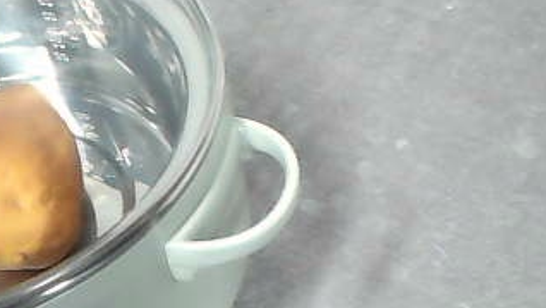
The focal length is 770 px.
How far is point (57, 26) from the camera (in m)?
0.394
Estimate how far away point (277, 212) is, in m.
0.297
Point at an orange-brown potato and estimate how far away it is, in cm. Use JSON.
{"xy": [7, 176], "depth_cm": 33.3}
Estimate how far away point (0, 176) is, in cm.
33.2
